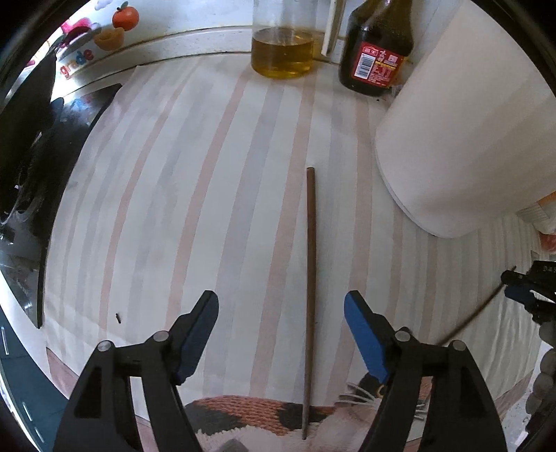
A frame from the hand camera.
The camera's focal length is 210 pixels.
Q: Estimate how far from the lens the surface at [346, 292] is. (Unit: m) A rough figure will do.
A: Estimated at 0.16 metres.
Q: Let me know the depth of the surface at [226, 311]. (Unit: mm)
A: Approximately 153 millimetres.
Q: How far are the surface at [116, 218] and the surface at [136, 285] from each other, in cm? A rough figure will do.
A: About 7 centimetres.
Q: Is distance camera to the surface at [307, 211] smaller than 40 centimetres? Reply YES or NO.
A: YES
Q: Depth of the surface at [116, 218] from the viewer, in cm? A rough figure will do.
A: 16 centimetres.
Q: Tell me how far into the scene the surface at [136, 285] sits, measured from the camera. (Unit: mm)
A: Looks like 152 millimetres.
